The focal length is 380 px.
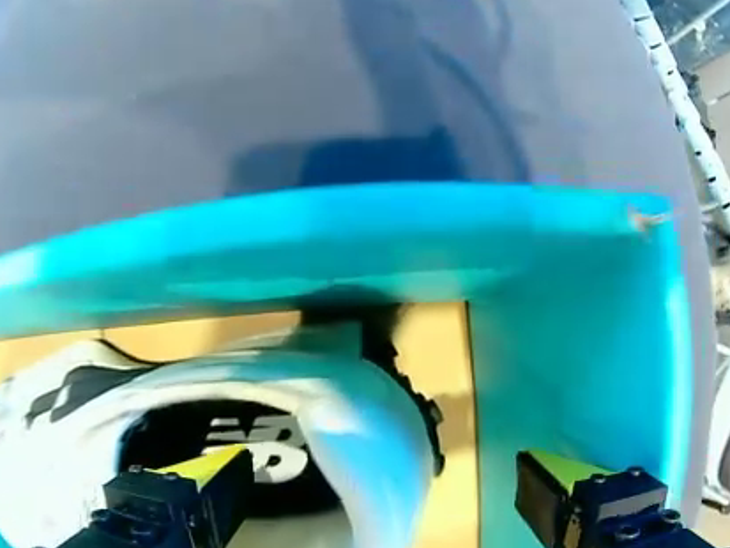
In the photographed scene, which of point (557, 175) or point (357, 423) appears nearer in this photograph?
point (357, 423)

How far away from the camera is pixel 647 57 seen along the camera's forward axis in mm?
240

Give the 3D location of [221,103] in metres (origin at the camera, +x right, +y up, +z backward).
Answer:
(-0.090, 0.108, -0.206)

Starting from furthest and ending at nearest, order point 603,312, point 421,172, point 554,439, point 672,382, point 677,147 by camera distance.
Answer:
point 677,147 → point 421,172 → point 554,439 → point 603,312 → point 672,382

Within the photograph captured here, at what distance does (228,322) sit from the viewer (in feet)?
0.61

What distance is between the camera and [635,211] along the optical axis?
2.37 inches

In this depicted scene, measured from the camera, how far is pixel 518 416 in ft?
0.45

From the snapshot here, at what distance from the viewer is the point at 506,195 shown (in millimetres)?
60

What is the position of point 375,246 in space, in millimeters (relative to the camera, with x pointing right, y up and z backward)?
(2, 5, -70)

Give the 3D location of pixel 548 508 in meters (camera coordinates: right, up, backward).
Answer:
(0.045, -0.058, -0.071)

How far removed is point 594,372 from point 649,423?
0.03 m

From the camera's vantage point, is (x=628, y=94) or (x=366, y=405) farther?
(x=628, y=94)

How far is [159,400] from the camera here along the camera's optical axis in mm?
95

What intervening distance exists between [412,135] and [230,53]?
0.452ft

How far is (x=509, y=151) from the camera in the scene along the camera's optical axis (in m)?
0.21

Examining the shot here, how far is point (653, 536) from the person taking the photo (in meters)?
0.04

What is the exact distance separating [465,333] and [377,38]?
19.9cm

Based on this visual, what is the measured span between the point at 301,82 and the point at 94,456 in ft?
0.72

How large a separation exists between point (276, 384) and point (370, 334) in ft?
0.32

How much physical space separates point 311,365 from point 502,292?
0.09 meters

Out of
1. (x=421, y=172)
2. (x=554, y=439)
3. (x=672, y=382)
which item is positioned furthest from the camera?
(x=421, y=172)

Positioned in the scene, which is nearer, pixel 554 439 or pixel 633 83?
pixel 554 439

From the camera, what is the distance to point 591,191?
2.41 inches
